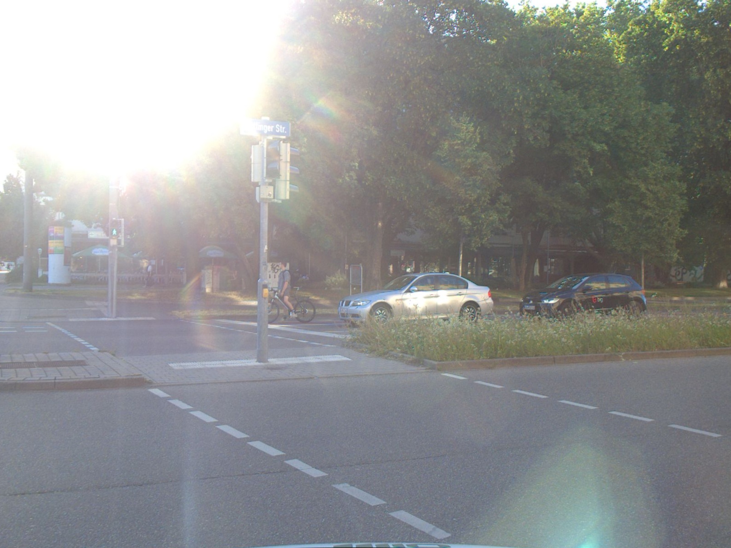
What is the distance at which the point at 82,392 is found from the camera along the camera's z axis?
8346 mm

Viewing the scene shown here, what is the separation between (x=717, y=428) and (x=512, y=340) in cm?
404

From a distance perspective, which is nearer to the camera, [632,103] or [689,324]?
[689,324]

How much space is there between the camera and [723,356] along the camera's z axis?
41.1ft

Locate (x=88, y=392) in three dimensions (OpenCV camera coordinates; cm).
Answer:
(-317, 129, 841)

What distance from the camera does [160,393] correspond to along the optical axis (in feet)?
27.4

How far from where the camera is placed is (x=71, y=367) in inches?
376

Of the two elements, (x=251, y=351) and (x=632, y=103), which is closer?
(x=251, y=351)

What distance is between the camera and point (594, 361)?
456 inches

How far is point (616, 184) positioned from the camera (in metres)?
35.7

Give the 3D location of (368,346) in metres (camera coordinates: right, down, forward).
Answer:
(0.04, 1.17, 12.41)

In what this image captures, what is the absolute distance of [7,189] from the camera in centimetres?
6254

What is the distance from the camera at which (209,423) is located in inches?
275

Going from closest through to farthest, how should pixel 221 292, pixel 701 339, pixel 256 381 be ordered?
pixel 256 381 < pixel 701 339 < pixel 221 292

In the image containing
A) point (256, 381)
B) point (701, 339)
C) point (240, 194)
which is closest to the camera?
point (256, 381)

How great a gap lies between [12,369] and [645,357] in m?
9.46

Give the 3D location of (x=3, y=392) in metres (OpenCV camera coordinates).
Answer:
(-4.03, 1.26, 8.17)

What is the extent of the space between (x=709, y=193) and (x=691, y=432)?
40.7 meters

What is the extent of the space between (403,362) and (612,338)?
369cm

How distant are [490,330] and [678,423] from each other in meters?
4.41

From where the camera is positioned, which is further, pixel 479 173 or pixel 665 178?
pixel 665 178

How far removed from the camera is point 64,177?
32.5 m

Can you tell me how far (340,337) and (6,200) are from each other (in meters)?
56.8
